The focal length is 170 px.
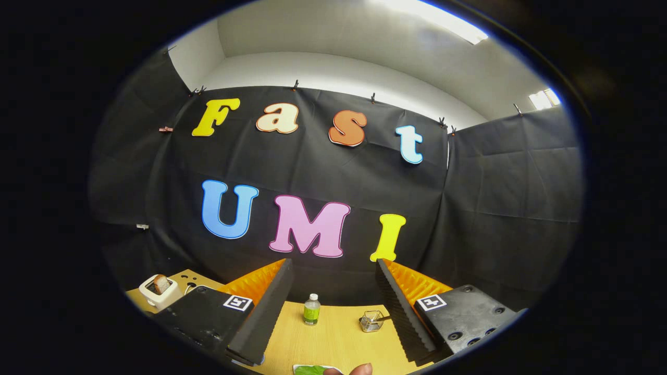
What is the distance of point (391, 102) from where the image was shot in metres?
0.993

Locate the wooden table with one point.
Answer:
(338, 333)

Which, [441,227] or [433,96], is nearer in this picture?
[441,227]

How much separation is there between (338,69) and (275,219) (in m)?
1.536

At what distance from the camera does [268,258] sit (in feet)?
2.336

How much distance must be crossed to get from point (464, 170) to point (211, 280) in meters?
1.669

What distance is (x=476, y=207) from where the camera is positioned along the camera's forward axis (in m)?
0.739

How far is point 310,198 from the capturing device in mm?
783

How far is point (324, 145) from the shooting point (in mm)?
837

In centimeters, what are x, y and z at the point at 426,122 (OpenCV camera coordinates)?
(62.7, -58.6, 100.0)

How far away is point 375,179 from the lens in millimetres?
856

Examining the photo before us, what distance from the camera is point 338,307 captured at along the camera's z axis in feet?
2.255

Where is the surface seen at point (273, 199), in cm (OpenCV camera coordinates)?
(-30.1, 2.8, 75.1)

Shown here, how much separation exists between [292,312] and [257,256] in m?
0.354

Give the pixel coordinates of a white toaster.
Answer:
(158, 291)

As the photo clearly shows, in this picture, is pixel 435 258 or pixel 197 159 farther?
pixel 435 258

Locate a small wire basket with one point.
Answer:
(371,322)

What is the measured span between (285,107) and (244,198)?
61.9 centimetres

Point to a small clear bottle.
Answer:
[311, 309]

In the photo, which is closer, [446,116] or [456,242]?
[456,242]

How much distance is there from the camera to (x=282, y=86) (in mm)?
842
